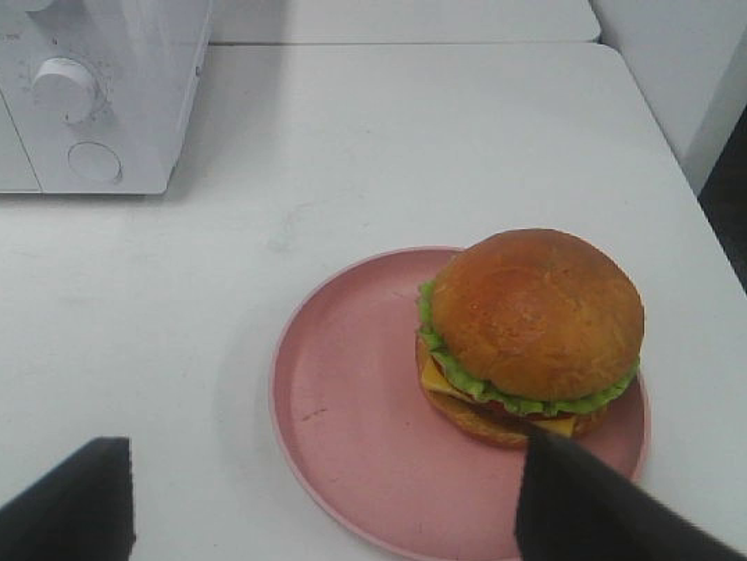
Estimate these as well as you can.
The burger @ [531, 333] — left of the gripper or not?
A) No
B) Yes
A)
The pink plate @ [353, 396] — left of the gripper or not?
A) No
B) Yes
A)
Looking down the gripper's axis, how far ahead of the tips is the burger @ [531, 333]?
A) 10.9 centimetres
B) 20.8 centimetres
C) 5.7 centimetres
B)
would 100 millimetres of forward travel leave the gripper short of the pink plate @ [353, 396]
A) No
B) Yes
B)
